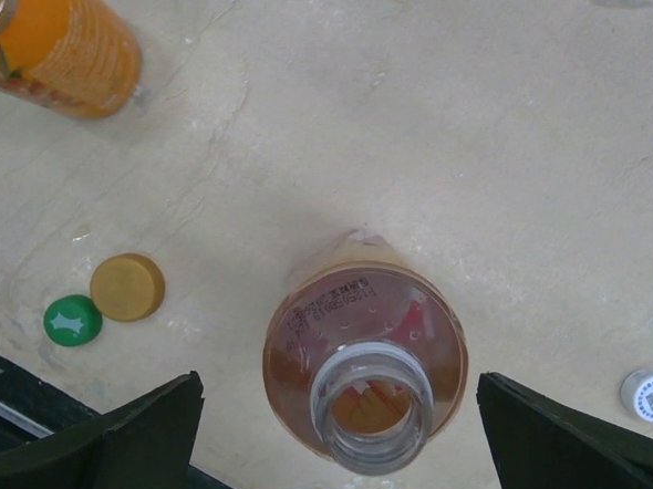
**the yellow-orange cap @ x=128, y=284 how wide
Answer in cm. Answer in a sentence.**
The breadth of the yellow-orange cap @ x=128, y=284 is about 4.1 centimetres.

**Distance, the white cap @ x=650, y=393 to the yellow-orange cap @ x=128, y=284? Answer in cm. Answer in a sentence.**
The direct distance between the white cap @ x=650, y=393 and the yellow-orange cap @ x=128, y=284 works out to 31.6 centimetres.

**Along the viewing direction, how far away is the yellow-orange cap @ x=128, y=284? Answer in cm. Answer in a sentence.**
The range from the camera to the yellow-orange cap @ x=128, y=284 is 27.6 centimetres.

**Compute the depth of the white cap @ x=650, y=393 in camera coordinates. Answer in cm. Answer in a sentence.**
From the look of it, the white cap @ x=650, y=393 is 28.8 centimetres from the camera.

